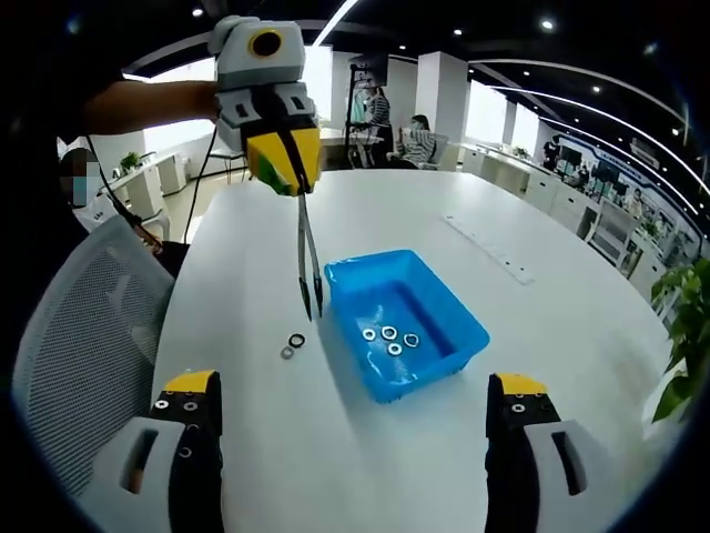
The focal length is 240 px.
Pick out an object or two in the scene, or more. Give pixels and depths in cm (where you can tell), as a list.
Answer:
- tweezers [302, 254]
- container [444, 305]: 25.2 cm
- mesh chair [78, 322]

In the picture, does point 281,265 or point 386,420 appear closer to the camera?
point 386,420

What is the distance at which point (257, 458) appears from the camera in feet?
0.453

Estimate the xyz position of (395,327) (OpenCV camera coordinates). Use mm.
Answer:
(45, 66, 268)

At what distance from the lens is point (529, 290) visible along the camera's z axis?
333 mm

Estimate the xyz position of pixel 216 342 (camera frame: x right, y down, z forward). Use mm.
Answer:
(-164, 84, 230)

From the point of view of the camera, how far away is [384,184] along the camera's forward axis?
0.721m

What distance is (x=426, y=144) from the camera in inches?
79.04

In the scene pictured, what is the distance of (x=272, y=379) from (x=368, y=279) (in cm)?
17.2

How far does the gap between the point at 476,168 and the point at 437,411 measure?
3.277 meters

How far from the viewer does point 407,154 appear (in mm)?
2150

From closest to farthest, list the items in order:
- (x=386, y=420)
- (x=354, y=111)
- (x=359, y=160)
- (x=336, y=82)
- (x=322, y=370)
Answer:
(x=386, y=420) < (x=322, y=370) < (x=354, y=111) < (x=359, y=160) < (x=336, y=82)

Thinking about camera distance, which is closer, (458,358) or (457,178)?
(458,358)

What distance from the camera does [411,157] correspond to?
2124 mm

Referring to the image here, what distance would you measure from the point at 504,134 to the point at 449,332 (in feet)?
20.939

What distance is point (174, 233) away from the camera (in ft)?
6.154

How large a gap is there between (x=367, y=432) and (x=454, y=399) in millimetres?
92

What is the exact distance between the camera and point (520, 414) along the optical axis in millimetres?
60
